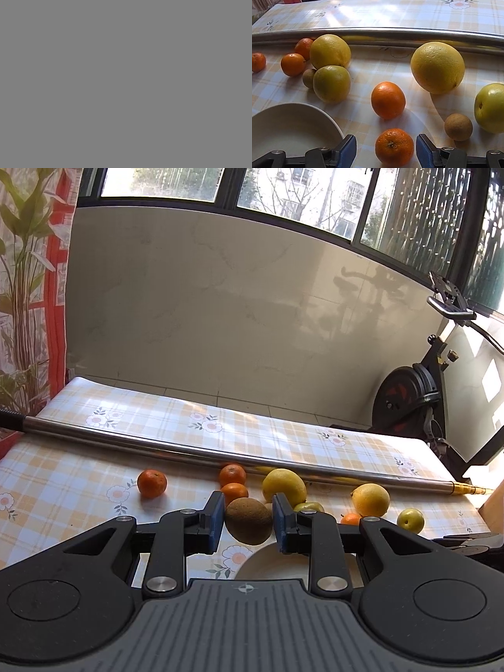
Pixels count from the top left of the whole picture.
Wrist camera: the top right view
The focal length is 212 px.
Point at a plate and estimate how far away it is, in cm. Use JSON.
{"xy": [282, 135], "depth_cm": 24.1}
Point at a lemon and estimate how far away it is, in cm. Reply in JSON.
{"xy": [329, 51], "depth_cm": 26.4}
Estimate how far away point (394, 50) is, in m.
0.31
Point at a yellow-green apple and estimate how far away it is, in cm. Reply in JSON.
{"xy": [497, 107], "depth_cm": 16.5}
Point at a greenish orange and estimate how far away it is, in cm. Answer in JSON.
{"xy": [331, 83], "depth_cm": 23.6}
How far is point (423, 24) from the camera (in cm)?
33.6
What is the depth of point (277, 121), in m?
0.24
